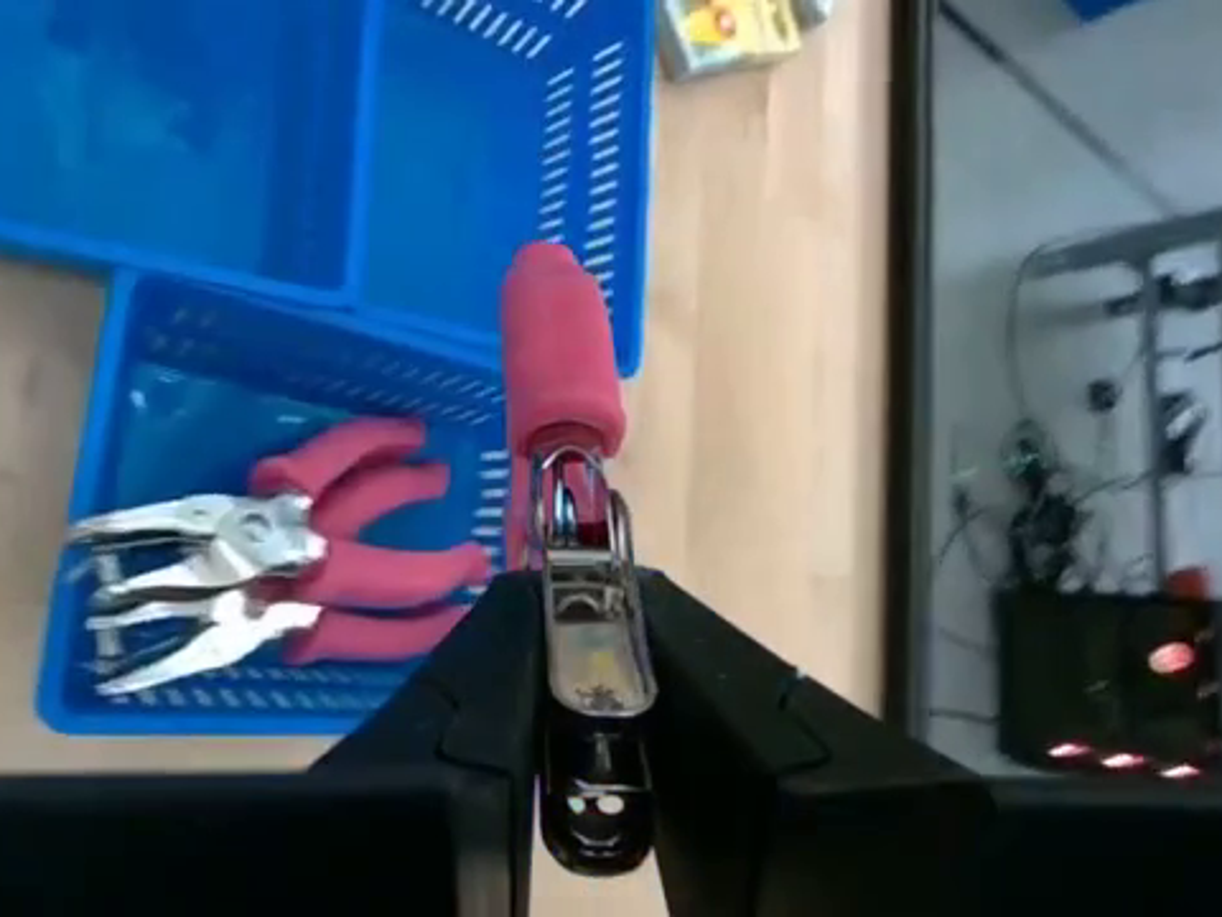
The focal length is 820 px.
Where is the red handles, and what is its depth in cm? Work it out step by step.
Location: (563, 357)
Endpoints: (506, 404), (623, 400)
Apparent size = √((623 − 506)² + (404 − 400)²) = 117 px
True size ≈ 1.9 cm
Depth = focal length × true size ÷ apparent size = 820 × 1.9 ÷ 117 = 13.3 cm
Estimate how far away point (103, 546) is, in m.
0.18
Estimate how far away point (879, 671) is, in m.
0.45
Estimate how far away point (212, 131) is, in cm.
26.4
